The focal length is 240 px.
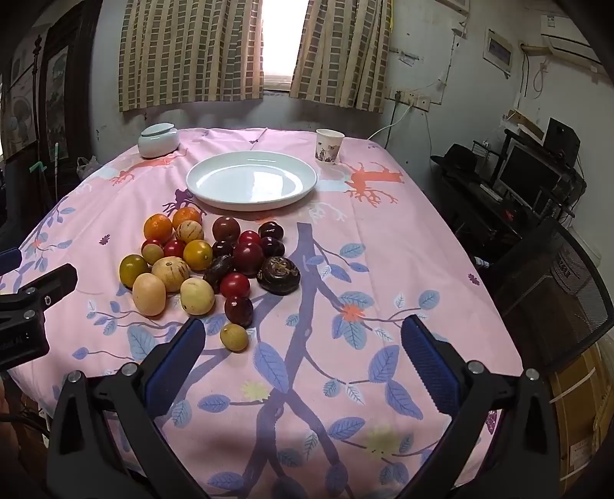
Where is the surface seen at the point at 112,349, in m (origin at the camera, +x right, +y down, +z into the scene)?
(-0.200, 0.103, 0.169)

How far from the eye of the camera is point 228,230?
11.94 inches

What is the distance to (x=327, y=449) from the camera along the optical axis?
0.442 feet

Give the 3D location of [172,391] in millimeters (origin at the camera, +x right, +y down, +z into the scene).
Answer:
(-50, 54, 68)

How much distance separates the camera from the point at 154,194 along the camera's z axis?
407 millimetres

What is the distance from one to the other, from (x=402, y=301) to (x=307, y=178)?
0.303 metres

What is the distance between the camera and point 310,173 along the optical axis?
46.7 cm

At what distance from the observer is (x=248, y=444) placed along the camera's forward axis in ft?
0.422

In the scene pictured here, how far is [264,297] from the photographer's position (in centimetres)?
26.2

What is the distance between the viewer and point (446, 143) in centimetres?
115.1

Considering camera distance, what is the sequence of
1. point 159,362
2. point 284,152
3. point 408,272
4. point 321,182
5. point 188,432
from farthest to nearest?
point 284,152 → point 321,182 → point 408,272 → point 188,432 → point 159,362

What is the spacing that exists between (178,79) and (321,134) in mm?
1069

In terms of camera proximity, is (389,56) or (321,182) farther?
(389,56)

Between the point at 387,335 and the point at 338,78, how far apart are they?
3.574ft

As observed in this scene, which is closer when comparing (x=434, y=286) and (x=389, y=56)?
(x=434, y=286)

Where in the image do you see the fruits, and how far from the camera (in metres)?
(207, 264), 0.266 metres

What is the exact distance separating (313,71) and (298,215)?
0.947 m

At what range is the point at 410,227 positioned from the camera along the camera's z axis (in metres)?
0.388
